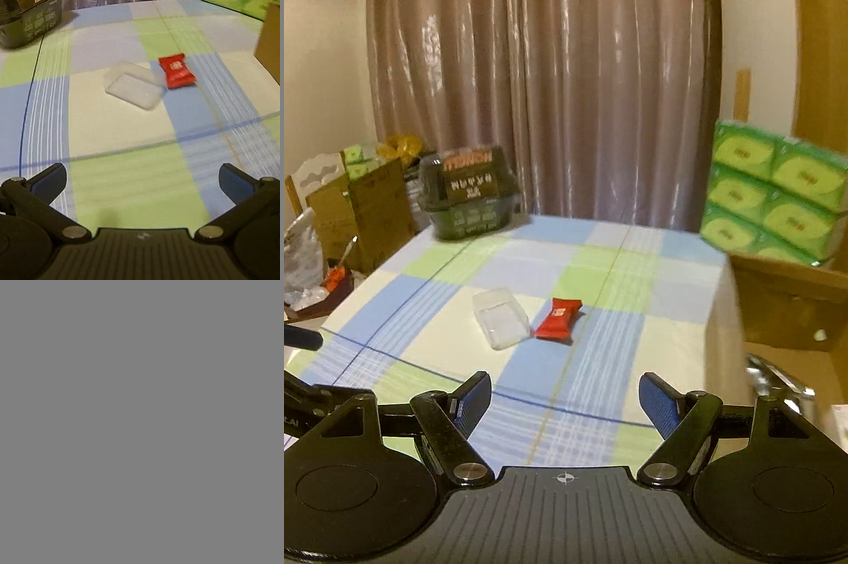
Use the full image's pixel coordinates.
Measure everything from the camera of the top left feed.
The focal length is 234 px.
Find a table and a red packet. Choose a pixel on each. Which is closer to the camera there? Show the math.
Table: pixel (116, 160), depth ≈ 29.1 cm
Red packet: pixel (177, 70), depth ≈ 38.2 cm
Compare the depths: 29.1 < 38.2
Answer: table
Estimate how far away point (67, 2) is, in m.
1.357
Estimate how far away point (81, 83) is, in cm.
38.5
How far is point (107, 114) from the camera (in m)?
0.341
